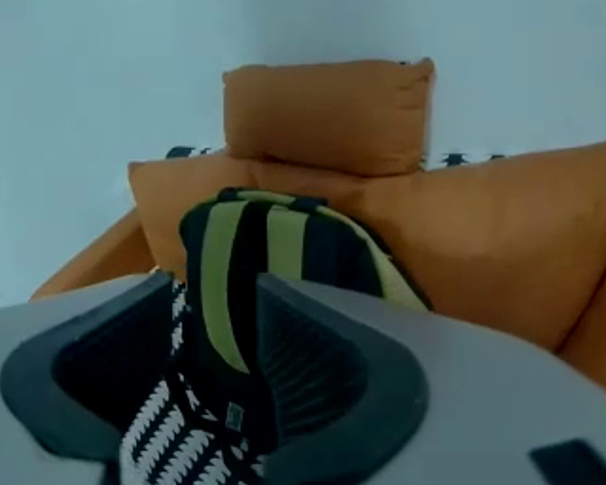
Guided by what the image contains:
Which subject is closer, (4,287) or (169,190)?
(169,190)

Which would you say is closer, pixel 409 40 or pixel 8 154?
pixel 409 40

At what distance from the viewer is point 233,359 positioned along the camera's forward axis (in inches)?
11.81

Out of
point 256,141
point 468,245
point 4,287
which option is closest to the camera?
point 468,245

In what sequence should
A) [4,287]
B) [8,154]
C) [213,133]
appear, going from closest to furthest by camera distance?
[213,133] < [8,154] < [4,287]

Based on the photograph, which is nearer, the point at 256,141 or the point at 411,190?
the point at 411,190

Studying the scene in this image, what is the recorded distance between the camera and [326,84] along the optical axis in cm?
35.6

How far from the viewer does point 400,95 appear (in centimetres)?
33.2

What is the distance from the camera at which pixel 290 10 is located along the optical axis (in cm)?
35.0

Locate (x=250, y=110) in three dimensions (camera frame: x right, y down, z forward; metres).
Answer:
(-0.075, -0.204, 0.413)

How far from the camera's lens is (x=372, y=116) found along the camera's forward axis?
1.145ft

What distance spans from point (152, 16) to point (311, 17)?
38.6 centimetres

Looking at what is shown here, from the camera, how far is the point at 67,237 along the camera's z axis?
1.107m

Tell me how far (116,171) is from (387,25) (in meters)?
0.962

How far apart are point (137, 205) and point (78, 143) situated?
0.456 meters

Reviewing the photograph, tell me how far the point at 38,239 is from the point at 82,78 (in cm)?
95.0

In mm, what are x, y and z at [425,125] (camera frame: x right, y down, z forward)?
(167, -140, 361)

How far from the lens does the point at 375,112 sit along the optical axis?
346 millimetres

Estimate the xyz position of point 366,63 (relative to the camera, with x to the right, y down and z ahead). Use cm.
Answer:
(9.8, -22.8, 34.2)

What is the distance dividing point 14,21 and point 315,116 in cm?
128.5

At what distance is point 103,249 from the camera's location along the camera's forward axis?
77.6 cm

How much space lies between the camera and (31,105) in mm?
711

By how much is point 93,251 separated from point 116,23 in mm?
701
